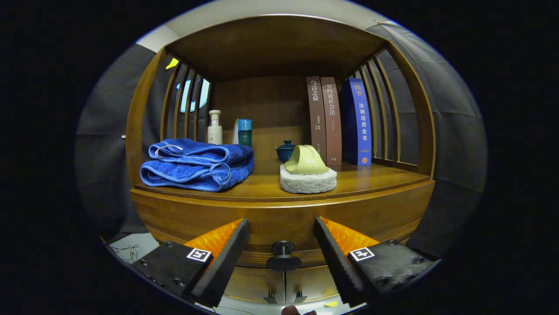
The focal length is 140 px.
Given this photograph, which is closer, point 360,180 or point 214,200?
point 214,200

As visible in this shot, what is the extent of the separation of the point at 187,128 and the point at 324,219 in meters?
0.405

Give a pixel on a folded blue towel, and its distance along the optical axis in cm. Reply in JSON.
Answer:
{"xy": [198, 164], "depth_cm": 16.7}

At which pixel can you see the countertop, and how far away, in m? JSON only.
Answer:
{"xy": [375, 177], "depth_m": 0.199}

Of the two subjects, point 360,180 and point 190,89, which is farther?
point 190,89

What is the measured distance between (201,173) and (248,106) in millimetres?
383

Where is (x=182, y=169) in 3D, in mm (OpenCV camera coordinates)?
(-138, 10, 161)

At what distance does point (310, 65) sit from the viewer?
14.04 inches

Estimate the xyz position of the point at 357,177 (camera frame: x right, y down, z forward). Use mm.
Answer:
(119, 27, 208)

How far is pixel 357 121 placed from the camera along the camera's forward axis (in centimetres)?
30.0

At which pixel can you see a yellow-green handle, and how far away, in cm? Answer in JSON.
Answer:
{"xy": [308, 169], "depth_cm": 16.6}

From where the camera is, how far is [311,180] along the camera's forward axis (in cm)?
15.5

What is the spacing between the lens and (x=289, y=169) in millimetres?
182

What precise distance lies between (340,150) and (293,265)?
11.64 inches

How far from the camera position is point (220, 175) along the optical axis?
0.527 ft

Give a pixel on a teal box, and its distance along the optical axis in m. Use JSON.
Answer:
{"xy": [243, 132], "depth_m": 0.351}

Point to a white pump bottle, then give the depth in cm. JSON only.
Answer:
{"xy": [214, 127], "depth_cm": 35.1}

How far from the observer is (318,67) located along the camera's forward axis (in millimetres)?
368

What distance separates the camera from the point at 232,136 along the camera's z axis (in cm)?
47.4

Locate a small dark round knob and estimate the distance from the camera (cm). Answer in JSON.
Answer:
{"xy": [283, 248], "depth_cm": 12.9}

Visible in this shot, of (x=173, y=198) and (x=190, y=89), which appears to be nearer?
(x=173, y=198)

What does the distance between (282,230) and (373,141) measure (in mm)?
355

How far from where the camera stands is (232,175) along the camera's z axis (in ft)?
0.591
